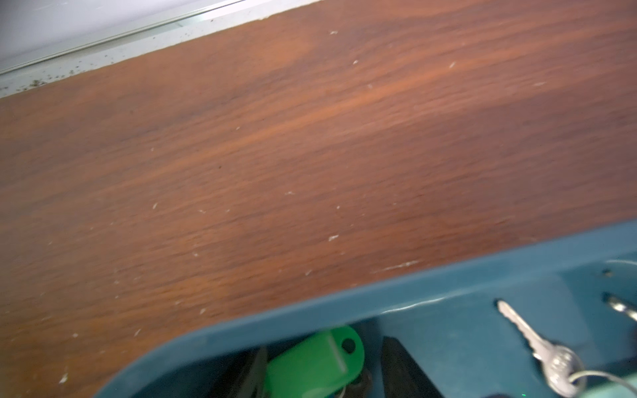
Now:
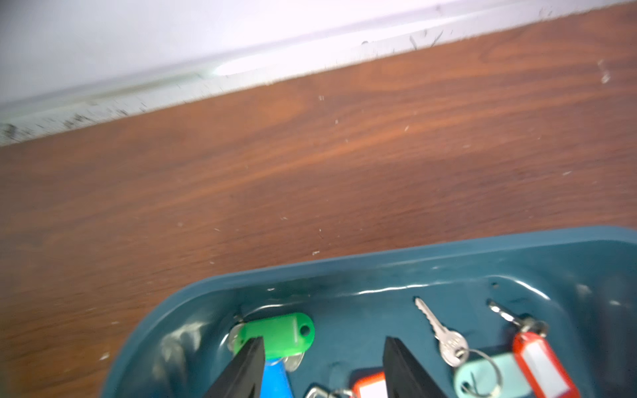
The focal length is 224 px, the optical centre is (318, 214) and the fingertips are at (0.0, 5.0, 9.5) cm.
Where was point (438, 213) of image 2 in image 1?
[503, 177]
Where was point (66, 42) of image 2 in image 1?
out of view
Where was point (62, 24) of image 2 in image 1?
out of view
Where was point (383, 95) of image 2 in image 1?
[417, 23]
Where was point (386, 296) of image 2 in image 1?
[454, 304]
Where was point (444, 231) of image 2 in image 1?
[513, 202]
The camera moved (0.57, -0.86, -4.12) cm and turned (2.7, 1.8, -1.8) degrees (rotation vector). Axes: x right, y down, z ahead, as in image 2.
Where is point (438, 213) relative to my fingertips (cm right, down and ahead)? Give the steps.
Same point in image 1: (503, 177)
Lens distortion: small
Without the rotation = (503, 177) rotated by (-2.7, -1.8, 1.8) degrees = (491, 194)
Disparity in x = 491 - 438 = 53 px
Pixels from centre = 491 - 318 = 173 px
Depth = (focal length * move right - pixels from centre * move ahead) / disparity = (224 * 0.57 - 173 * (-4.12)) / 53 = (127.68 - (-712.76)) / 53 = 840.44 / 53 = 15.9 cm
Right of the camera = (x - centre x) * depth / focal length = (438 - 318) * 15.9 / 224 = 8.5 cm
Down from the camera = (y - centre y) * depth / focal length = (213 - 214) * 15.9 / 224 = -0.1 cm
From the fingertips = (right, down, depth) - fingertips = (8.5, -0.1, 15.9) - (0.0, 5.0, 9.5) = (8.5, -5.1, 6.4) cm
Would closing now pinch that exact spot? no
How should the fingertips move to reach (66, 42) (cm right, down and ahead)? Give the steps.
Same point in image 1: out of view, so can't triangulate
Depth: about 17.0 cm
Right of the camera: about -19.1 cm
Down from the camera: about -12.2 cm
From the fingertips = (right, down, depth) - fingertips = (-19.1, -12.2, 17.0) - (0.0, 5.0, 9.5) = (-19.1, -17.2, 7.5) cm
Would closing now pinch that exact spot? no
